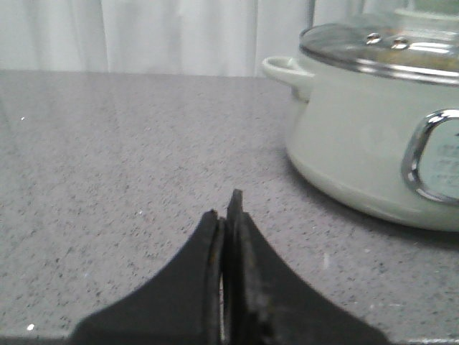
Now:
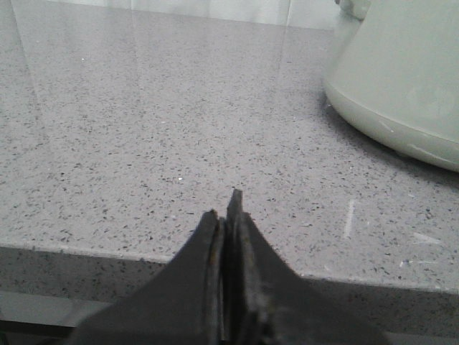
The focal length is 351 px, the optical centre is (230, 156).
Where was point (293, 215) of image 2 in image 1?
hidden
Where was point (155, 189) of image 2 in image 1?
[140, 268]
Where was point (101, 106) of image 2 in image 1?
[86, 184]
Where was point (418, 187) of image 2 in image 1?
[373, 242]
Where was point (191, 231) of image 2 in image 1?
hidden
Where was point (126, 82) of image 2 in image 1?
[108, 155]
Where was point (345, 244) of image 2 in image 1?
hidden
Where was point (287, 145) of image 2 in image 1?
[258, 208]
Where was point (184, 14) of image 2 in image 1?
[159, 74]
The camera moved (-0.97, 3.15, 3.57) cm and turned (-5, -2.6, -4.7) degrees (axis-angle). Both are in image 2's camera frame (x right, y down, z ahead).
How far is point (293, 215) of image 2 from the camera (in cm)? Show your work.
Match in image 1: hidden, so can't triangulate
Estimated depth ≈ 21.4 cm
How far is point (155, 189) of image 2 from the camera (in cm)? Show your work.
Match in image 1: (140, 268)
Lens distortion: small
With the camera's turn undone = (140, 268) rotated by (5, 2.6, 4.7) degrees = (151, 227)
Parallax in y = 227 - 189 = 38 px
Pixels from centre = 227 - 156 = 71 px
Depth = (focal length · move down - pixels from centre · move ahead) / parallax = (351 · 3.15 - 71 · 3.57) / 38 = (1105.65 - 253.47) / 38 = 852.18 / 38 = 22.4 cm
